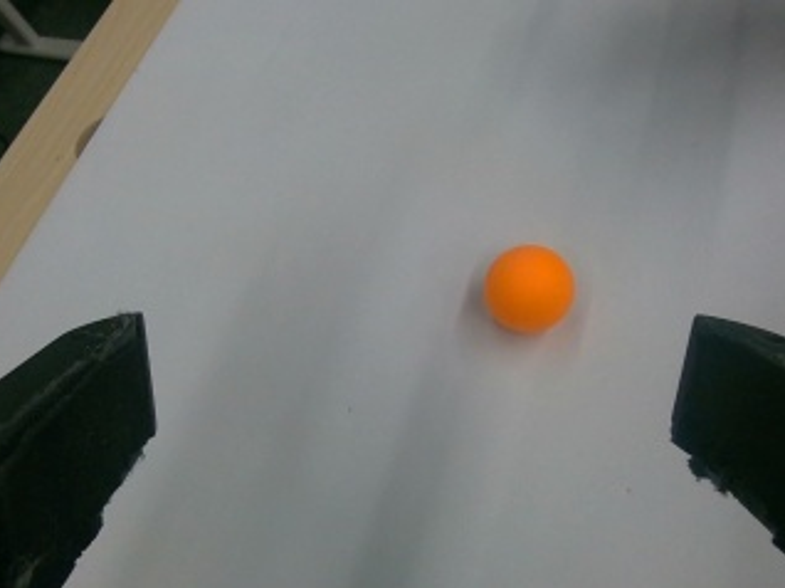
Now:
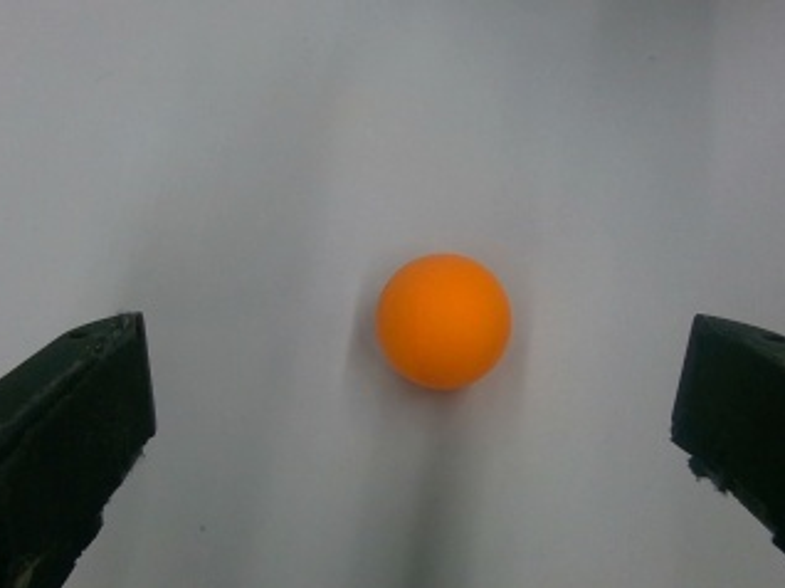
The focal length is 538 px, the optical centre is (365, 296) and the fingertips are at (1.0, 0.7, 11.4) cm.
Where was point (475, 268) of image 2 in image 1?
[552, 254]
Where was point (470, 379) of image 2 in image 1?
[541, 326]
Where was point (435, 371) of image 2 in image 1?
[519, 314]
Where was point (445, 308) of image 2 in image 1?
[529, 277]
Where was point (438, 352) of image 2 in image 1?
[522, 301]
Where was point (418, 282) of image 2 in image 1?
[513, 262]
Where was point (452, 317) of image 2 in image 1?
[534, 283]
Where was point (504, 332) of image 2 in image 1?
[569, 298]
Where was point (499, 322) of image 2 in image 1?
[566, 290]
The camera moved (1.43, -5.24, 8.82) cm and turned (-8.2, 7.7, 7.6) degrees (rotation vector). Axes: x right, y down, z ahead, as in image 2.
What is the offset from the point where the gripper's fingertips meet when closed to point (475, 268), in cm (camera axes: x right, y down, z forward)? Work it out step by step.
Same point in image 1: (552, 254)
Lens distortion: small
Corrected for the turn = (552, 254) rotated by (8.2, -7.7, -7.6) degrees = (466, 159)
Parallax in y = 159 - 268 = -109 px
Pixels from centre = 159 - 296 = -137 px
Depth = (focal length · move down - pixels from centre · move ahead) / parallax = (538 · (-5.24) - (-137) · 8.82) / (-109) = (-2819.12 - (-1208.34)) / (-109) = -1610.78 / (-109) = 14.8 cm
Right of the camera = (x - centre x) · depth / focal length = (475 - 365) · 14.8 / 538 = 3.0 cm
Down from the camera = (y - centre y) · depth / focal length = (268 - 296) · 14.8 / 538 = -0.8 cm
From the fingertips = (right, down, depth) - fingertips = (3.0, -0.8, 14.8) - (1.0, 0.7, 11.4) = (2.0, -1.5, 3.4) cm
Would the fingertips close on that exact spot? no
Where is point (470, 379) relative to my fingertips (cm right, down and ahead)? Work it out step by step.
Same point in image 1: (541, 326)
Lens distortion: small
Corrected for the turn = (541, 326) rotated by (8.2, -7.7, -7.6) degrees = (462, 231)
Parallax in y = 231 - 379 = -148 px
Pixels from centre = 231 - 296 = -65 px
Depth = (focal length · move down - pixels from centre · move ahead) / parallax = (538 · (-5.24) - (-65) · 8.82) / (-148) = (-2819.12 - (-573.3)) / (-148) = -2245.82 / (-148) = 15.2 cm
Right of the camera = (x - centre x) · depth / focal length = (470 - 365) · 15.2 / 538 = 3.0 cm
Down from the camera = (y - centre y) · depth / focal length = (379 - 296) · 15.2 / 538 = 2.3 cm
From the fingertips = (right, down, depth) - fingertips = (3.0, 2.3, 15.2) - (1.0, 0.7, 11.4) = (2.0, 1.6, 3.8) cm
Would the fingertips close on that exact spot? no
